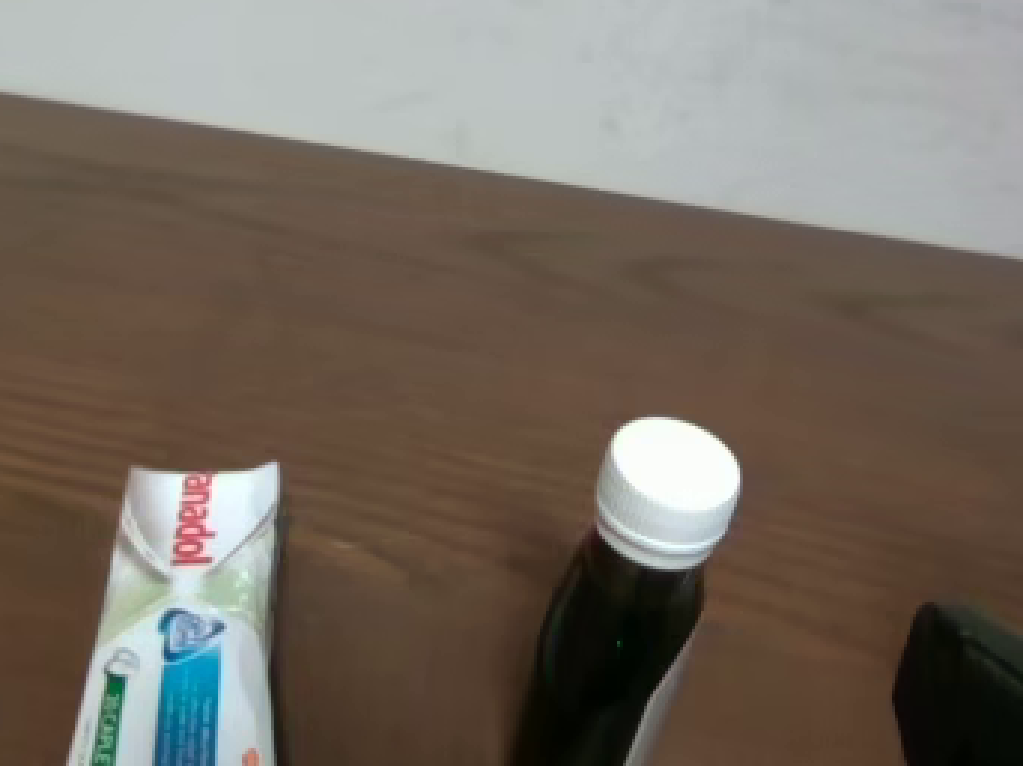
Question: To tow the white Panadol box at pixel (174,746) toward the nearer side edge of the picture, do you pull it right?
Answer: no

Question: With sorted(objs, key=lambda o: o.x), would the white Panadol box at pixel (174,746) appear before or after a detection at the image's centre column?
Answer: before

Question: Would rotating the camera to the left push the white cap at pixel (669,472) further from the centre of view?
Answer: yes

